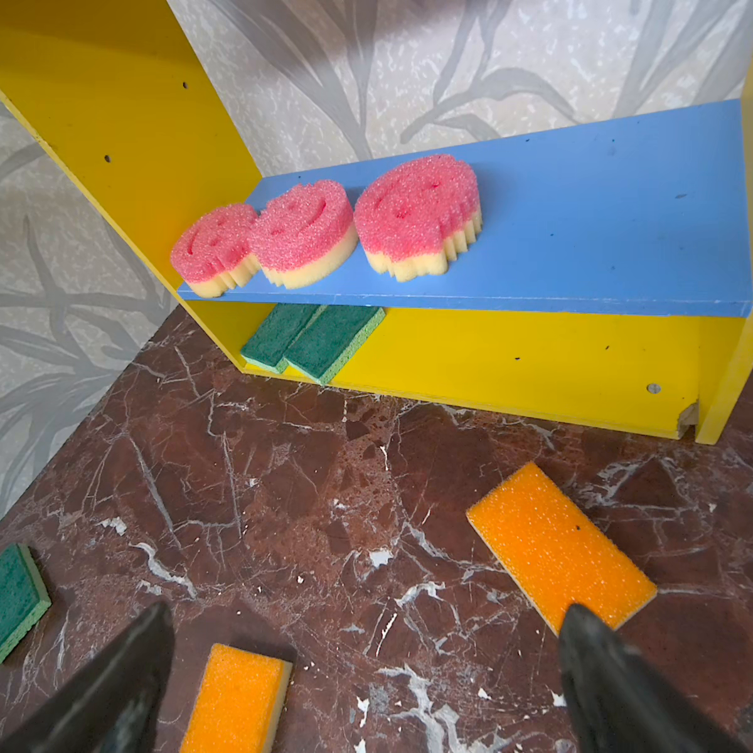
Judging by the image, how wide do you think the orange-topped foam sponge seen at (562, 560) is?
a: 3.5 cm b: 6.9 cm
b
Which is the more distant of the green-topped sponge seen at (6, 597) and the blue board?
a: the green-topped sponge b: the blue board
a
